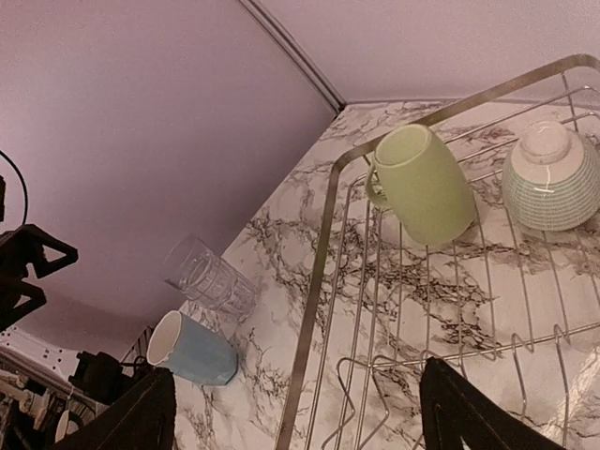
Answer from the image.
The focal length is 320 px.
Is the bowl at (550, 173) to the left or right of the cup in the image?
right
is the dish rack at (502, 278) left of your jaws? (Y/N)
N
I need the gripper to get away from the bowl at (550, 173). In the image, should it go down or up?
down
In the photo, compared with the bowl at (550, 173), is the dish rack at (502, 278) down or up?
down
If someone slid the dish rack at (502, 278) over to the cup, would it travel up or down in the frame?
up
